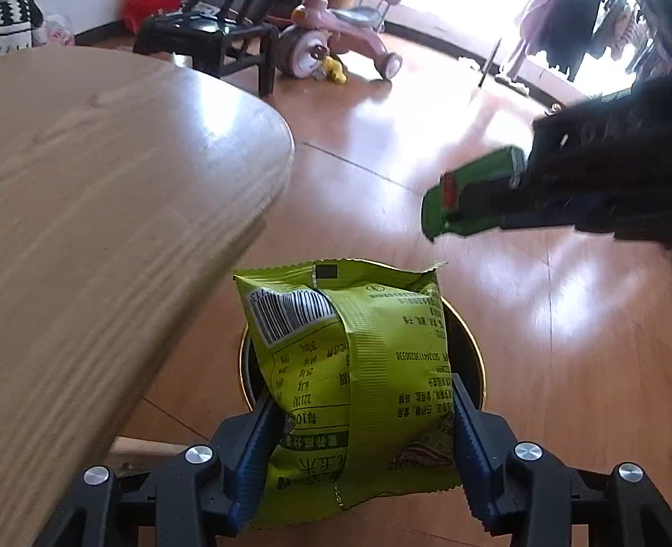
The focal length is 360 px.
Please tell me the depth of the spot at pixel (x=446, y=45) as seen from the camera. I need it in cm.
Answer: I'd estimate 247.3 centimeters.
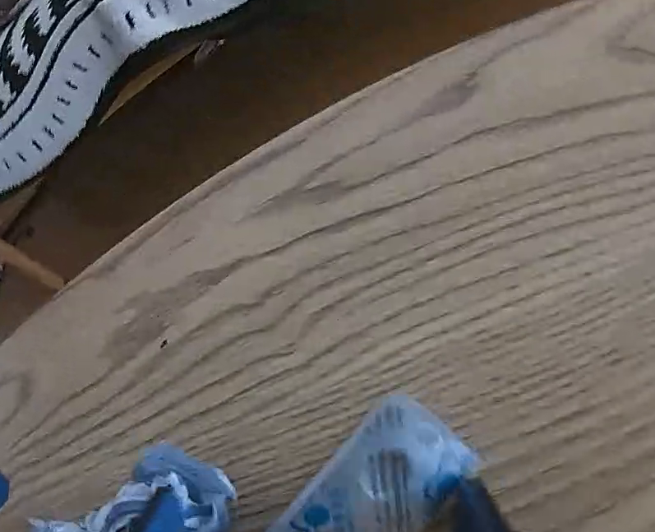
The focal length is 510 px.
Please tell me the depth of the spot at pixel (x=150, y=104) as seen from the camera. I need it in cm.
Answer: I'd estimate 125.5 centimeters.
